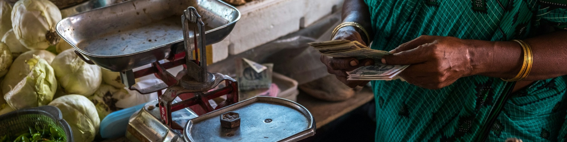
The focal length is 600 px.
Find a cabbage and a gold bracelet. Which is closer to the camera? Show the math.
Cabbage: pixel (33, 86), depth ≈ 130.5 cm
Gold bracelet: pixel (525, 62), depth ≈ 102.8 cm
Compare the depths: 102.8 < 130.5
Closer to the camera: gold bracelet
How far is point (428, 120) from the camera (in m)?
1.216
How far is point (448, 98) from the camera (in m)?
1.184
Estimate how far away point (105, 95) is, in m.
1.492
